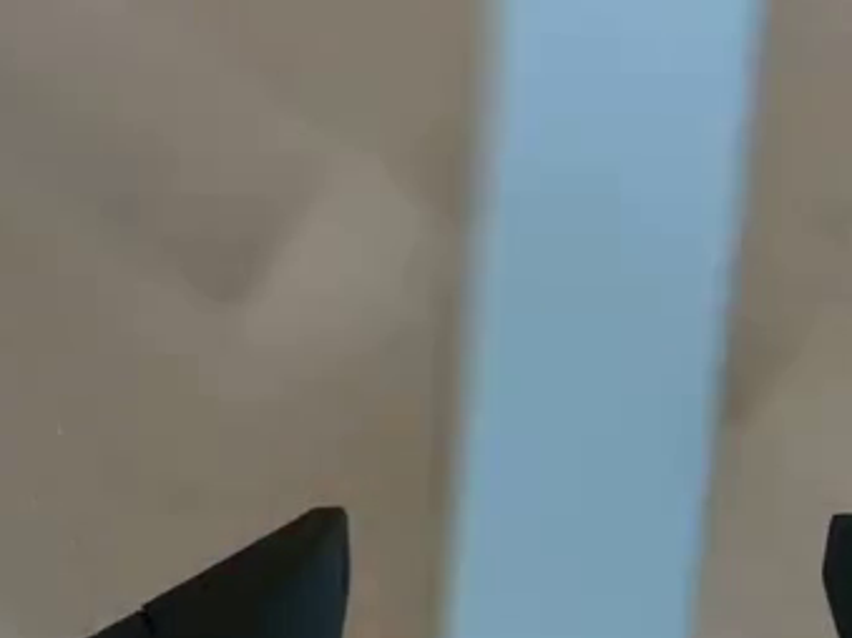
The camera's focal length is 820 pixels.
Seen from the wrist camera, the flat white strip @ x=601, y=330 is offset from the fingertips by 1.1 centimeters to the right.
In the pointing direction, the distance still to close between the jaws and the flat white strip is 7.2 centimeters.
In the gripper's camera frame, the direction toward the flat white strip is up.
